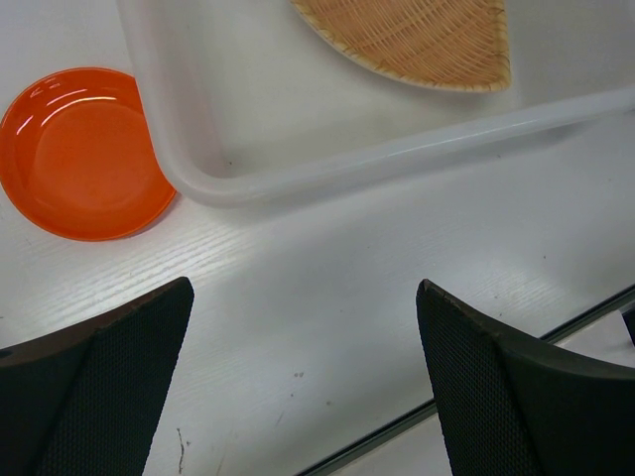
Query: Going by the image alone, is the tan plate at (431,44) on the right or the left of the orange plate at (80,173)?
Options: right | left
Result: right
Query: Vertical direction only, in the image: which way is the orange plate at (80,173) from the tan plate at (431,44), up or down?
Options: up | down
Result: down
